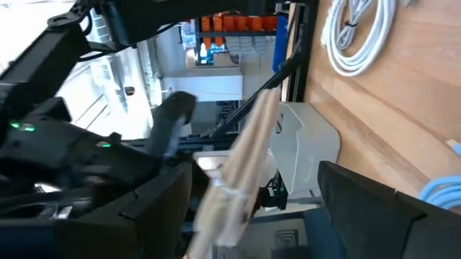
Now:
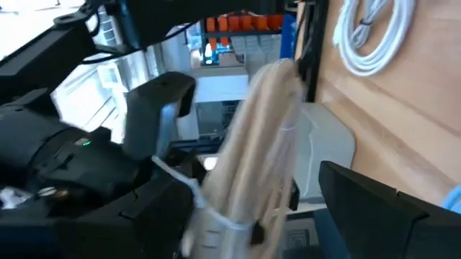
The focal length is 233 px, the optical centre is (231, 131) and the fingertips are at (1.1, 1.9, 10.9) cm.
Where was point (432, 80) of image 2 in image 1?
[411, 80]
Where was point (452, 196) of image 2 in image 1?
[425, 192]
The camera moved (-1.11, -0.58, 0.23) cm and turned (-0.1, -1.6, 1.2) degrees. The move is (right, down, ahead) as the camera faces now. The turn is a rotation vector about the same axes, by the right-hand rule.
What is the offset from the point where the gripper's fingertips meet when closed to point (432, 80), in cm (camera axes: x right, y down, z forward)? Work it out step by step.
In image 1: (411, 80)
Lens distortion: small, but the point shifts too little to triangulate reliably
Depth ≈ 24.7 cm
Right of the camera ≈ 21.6 cm
Down from the camera ≈ -5.5 cm
Offset = (right, down, depth) − fingertips = (21.6, -5.5, 24.7) − (1.1, 1.9, 10.9) = (20.5, -7.4, 13.8) cm
Would the fingertips close on that exact spot? no
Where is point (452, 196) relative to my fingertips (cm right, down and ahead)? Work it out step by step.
In image 1: (425, 192)
Lens distortion: small, but the point shifts too little to triangulate reliably
Depth ≈ 21.7 cm
Right of the camera ≈ 20.9 cm
Down from the camera ≈ 6.2 cm
Offset = (right, down, depth) − fingertips = (20.9, 6.2, 21.7) − (1.1, 1.9, 10.9) = (19.8, 4.3, 10.8) cm
Would the fingertips close on that exact spot? no
